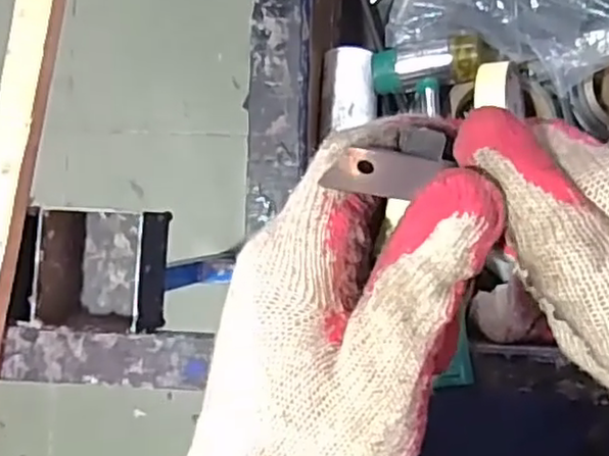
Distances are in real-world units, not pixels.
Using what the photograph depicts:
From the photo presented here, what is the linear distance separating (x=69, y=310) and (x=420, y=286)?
521 millimetres

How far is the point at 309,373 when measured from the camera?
7.78 inches

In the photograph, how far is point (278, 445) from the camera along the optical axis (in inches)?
7.80

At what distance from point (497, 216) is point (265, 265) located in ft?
0.225

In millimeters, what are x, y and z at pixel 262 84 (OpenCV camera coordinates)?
(-29, -114, 555)

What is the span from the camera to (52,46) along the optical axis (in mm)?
588

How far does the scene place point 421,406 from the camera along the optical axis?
199 mm

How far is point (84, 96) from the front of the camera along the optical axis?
1534 millimetres

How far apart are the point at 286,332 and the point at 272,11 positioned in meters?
0.406

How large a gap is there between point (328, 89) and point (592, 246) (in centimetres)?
44.5

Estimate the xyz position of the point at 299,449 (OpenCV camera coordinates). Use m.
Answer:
(0.000, 0.061, 0.197)

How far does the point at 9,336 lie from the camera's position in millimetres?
612

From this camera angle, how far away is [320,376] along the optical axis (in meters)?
0.198

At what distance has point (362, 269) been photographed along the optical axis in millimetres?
210

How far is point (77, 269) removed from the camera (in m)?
0.663

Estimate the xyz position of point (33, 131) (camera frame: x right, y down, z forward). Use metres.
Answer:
(-0.207, -0.078, 0.591)
